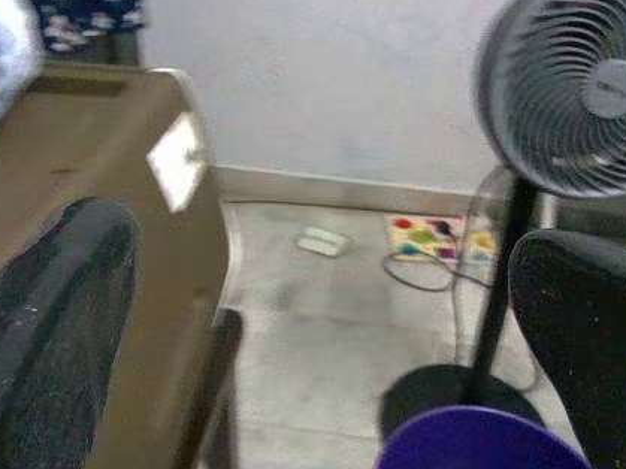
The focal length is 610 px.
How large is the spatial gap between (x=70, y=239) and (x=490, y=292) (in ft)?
2.99

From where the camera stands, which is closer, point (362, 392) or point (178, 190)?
point (178, 190)

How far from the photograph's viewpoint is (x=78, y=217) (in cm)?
8.4

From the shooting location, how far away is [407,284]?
143.1 centimetres

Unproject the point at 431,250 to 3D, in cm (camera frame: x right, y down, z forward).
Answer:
(29.6, 3.9, 154.4)

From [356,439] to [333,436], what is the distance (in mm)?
39

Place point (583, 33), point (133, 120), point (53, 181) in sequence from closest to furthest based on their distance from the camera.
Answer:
point (53, 181), point (133, 120), point (583, 33)

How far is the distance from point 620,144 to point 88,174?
0.57 m

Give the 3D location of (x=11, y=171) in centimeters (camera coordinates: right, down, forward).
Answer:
(-19.1, -4.0, 37.6)

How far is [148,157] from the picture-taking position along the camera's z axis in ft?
1.43

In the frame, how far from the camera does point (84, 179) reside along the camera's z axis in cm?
35.4

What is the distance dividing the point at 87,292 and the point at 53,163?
1.108 ft

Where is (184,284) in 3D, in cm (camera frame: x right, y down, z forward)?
(-10.1, 3.9, 47.7)

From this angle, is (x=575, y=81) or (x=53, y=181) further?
(x=575, y=81)

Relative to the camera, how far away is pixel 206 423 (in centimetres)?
57.4

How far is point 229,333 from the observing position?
0.67m

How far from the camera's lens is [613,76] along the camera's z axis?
25.14 inches

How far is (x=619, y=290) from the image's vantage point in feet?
0.25

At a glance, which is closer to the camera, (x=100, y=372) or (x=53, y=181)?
(x=100, y=372)

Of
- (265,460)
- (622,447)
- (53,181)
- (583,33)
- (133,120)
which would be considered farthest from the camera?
(265,460)

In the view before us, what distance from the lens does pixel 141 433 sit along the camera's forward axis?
38.5 centimetres

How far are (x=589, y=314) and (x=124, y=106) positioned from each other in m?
0.42

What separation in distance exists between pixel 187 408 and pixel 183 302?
0.08 metres
